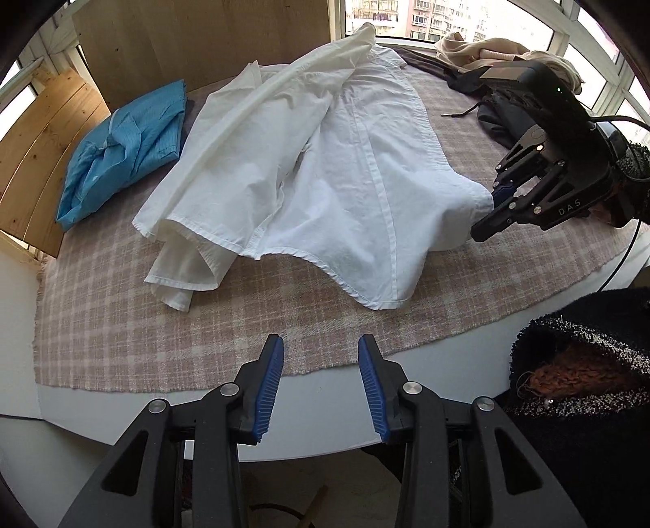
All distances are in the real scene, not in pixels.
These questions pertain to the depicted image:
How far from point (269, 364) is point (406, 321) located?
14.5 centimetres

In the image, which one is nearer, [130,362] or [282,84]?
[130,362]

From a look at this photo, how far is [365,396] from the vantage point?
0.603 ft

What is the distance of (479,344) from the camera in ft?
0.629

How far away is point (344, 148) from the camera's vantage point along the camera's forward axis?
0.277m

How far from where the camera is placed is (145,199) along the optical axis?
0.900ft

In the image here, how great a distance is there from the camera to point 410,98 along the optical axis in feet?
1.077

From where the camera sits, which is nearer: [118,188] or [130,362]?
[130,362]

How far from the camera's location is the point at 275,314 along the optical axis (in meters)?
0.212

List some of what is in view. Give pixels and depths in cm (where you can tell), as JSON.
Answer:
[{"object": "white shirt", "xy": [326, 183], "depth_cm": 25.4}, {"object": "pink checked cloth", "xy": [163, 333], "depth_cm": 20.8}, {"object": "folded blue garment", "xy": [122, 150]}]

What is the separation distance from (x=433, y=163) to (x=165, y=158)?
0.358 meters

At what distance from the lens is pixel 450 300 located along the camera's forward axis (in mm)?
208

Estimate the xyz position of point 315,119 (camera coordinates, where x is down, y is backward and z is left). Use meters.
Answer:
(-0.196, -0.271, 0.008)

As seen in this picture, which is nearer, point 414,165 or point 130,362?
point 130,362

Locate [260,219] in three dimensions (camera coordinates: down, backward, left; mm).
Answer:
(-49, -212, 54)

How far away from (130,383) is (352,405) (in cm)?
22.8

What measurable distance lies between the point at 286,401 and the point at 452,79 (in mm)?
626

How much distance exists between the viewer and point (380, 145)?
0.278m
